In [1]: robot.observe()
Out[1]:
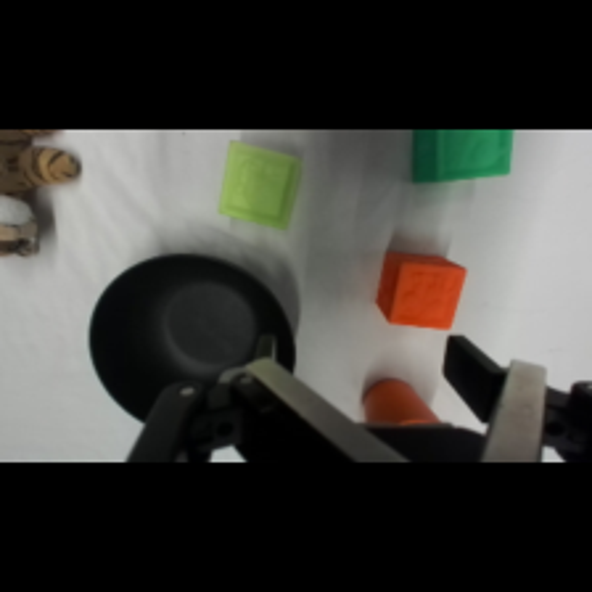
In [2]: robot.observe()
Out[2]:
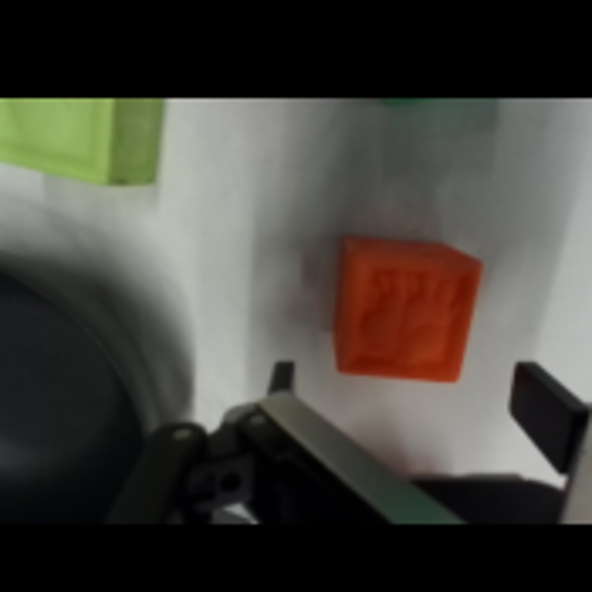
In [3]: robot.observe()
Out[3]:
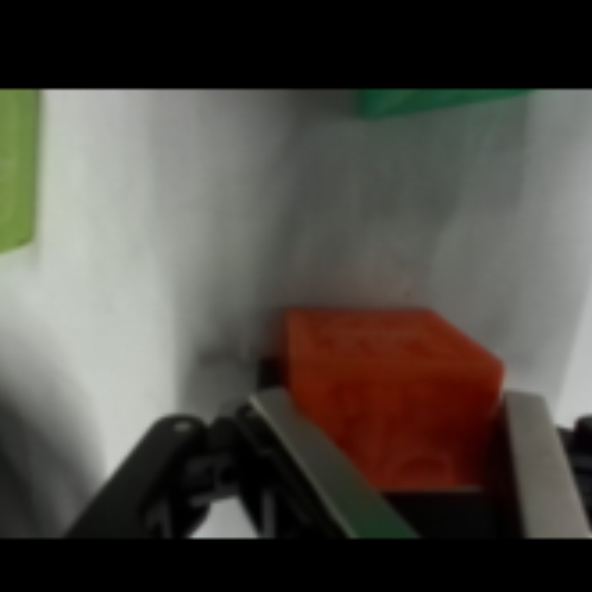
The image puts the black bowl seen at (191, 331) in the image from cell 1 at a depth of 33 cm.
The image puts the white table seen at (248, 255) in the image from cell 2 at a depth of 22 cm.
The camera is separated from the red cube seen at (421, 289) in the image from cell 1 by 26 cm.
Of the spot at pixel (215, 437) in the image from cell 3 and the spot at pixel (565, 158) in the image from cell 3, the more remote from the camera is the spot at pixel (565, 158) in the image from cell 3.
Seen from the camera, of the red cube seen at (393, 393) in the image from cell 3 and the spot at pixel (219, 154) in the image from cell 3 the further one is the spot at pixel (219, 154) in the image from cell 3.
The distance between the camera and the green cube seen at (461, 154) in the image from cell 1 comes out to 24 cm.
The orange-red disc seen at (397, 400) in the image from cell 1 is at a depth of 30 cm.
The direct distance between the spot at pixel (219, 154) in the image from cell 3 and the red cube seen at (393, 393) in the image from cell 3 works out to 9 cm.
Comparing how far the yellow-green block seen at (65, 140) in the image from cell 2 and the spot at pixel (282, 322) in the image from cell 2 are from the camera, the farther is the spot at pixel (282, 322) in the image from cell 2.
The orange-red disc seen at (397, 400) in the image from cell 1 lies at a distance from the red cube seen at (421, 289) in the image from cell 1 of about 11 cm.
